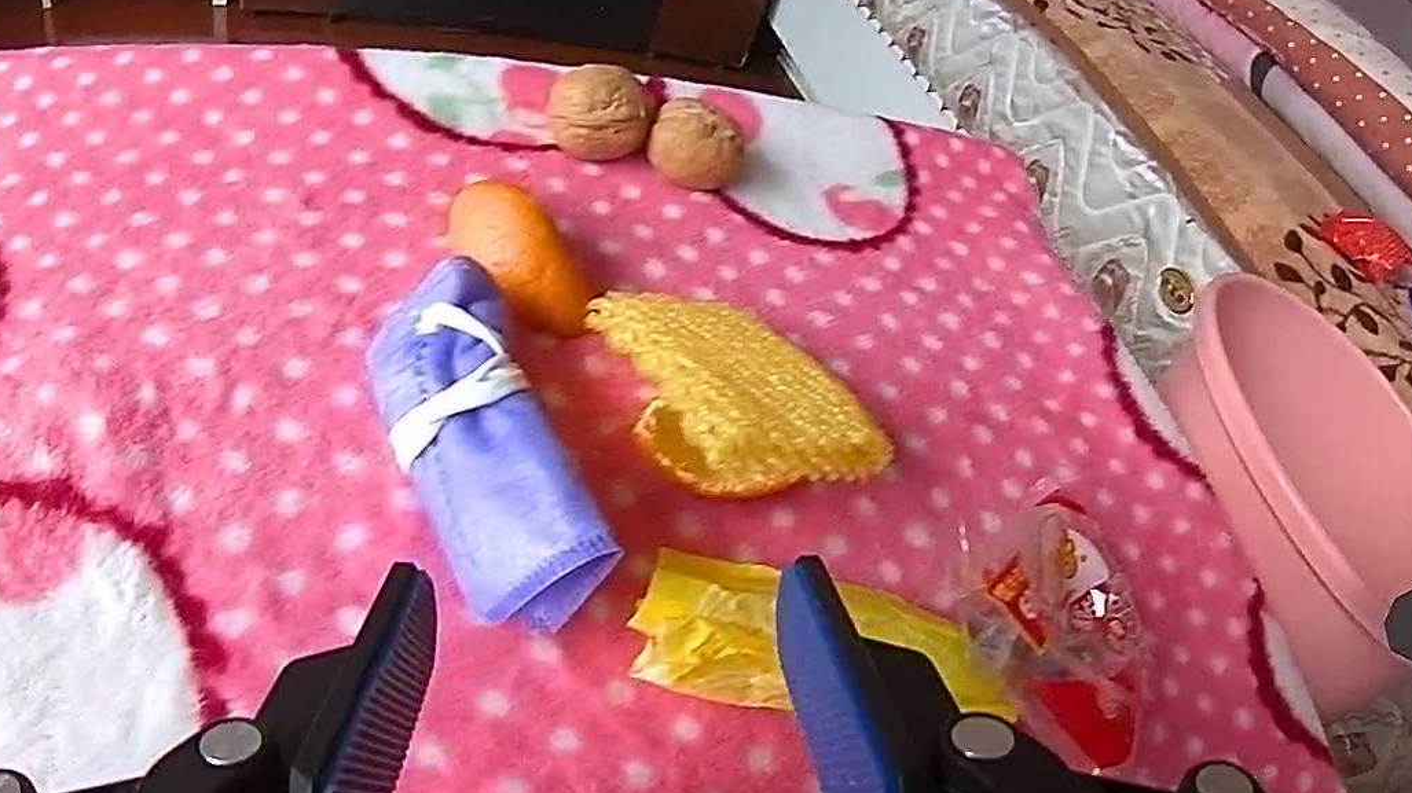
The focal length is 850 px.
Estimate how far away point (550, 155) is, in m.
0.303
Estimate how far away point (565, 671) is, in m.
0.178
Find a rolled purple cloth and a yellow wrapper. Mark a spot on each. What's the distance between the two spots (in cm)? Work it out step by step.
Rolled purple cloth: at (483, 454), depth ~ 18.0 cm
Yellow wrapper: at (716, 632), depth ~ 16.6 cm
Gap in the image plane ~ 6.1 cm
Depth gap = 18.0 - 16.6 = 1.4 cm
Total distance = sqrt(gap in the image plane**2 + depth gap**2) = sqrt(6.1**2 + 1.4**2) = 6.3 cm
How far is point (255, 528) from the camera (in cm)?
18.1
